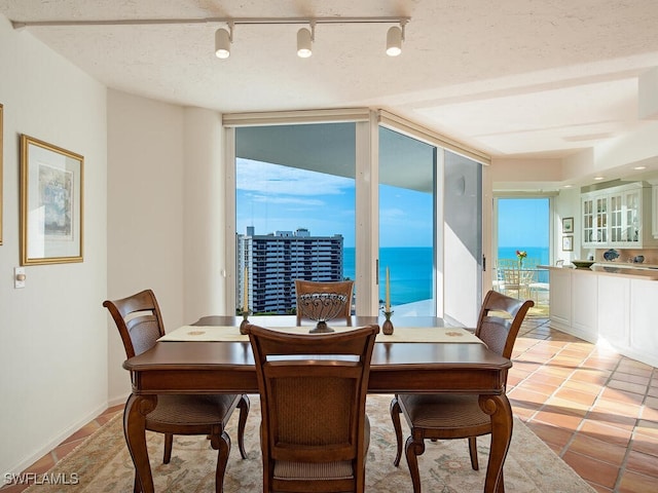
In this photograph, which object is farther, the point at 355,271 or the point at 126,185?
the point at 355,271

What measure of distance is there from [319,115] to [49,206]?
2.23m

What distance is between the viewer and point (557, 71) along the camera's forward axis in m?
2.86

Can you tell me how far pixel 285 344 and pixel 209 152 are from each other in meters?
2.73

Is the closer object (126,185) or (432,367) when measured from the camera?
(432,367)

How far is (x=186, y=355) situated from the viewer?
1654 mm

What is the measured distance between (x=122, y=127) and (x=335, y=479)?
2.97 m

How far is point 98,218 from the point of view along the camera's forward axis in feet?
9.78

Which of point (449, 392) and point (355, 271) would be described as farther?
point (355, 271)

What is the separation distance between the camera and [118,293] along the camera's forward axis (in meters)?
3.14

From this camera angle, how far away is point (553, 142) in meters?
4.98

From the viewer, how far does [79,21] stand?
217 centimetres

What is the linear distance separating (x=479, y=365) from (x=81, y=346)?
2592 millimetres

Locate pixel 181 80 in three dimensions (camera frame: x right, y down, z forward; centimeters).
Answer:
(-108, -122, 296)

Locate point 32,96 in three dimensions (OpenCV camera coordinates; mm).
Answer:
(-1702, -864, 2318)

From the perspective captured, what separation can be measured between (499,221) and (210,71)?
796 cm

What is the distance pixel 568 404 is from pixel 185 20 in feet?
11.9

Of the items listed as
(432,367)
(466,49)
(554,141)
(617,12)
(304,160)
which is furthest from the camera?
(554,141)

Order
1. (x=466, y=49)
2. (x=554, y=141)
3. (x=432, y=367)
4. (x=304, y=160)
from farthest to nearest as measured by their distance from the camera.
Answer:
1. (x=554, y=141)
2. (x=304, y=160)
3. (x=466, y=49)
4. (x=432, y=367)

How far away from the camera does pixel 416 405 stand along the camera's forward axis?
1863 mm

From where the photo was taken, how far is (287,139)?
12.9 feet

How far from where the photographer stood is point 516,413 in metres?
2.90

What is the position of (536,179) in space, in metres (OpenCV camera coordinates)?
(3.05, -0.99, 5.95)
